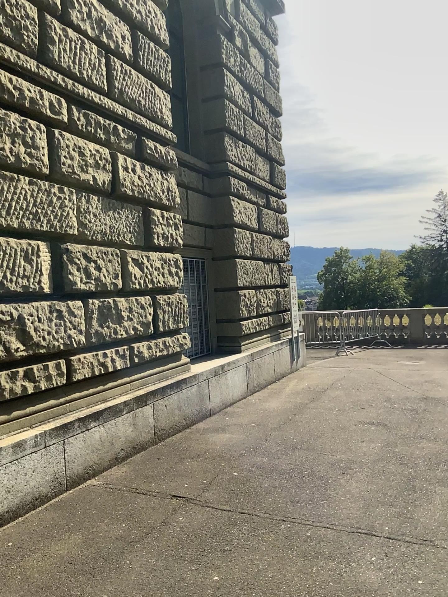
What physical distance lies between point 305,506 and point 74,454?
190 centimetres

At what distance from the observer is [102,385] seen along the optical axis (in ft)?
15.7

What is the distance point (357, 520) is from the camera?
11.0 feet

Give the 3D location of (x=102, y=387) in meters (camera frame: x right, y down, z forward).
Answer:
(-1.15, 0.91, 4.76)

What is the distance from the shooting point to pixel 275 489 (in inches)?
152

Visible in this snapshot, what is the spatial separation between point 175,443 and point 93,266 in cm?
194

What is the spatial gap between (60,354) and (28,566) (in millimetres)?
1743

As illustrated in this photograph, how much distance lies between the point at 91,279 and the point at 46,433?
4.84 ft

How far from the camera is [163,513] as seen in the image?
353 cm

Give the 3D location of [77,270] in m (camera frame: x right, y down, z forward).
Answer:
(-1.34, -0.20, 4.55)

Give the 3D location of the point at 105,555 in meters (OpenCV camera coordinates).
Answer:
(-0.71, 1.59, 3.00)

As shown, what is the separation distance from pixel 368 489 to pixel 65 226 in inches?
132

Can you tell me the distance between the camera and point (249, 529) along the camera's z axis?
10.7 ft

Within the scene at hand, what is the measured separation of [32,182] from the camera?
4.09 m

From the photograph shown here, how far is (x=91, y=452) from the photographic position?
4.27 m

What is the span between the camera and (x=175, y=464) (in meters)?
4.45

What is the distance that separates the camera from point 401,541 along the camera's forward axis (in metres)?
3.07
